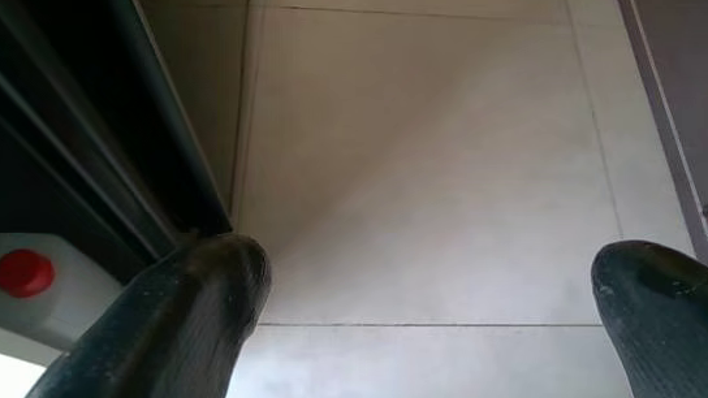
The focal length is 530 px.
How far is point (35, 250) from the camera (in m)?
0.463
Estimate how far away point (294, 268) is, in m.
0.773
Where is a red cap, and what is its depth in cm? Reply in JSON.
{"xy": [26, 276], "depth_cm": 44.0}
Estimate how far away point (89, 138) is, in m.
0.387
